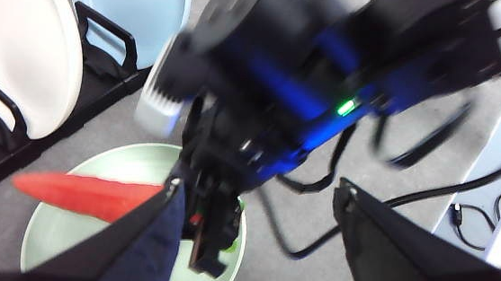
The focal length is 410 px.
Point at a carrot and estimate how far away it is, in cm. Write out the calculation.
Position in the image: (107, 199)
Opposite edges: (83, 213), (88, 177)
Size in pixels = √((88 - 83)² + (213 - 177)²) = 36 px
Actual size ≈ 2.6 cm
Distance from the camera = focal length × actual size / size in pixels = 410 × 2.6 / 36 = 29.6 cm
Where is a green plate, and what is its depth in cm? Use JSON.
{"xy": [55, 228], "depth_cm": 39.0}
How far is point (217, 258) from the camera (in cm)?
25.2
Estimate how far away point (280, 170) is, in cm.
24.4
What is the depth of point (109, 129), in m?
0.492
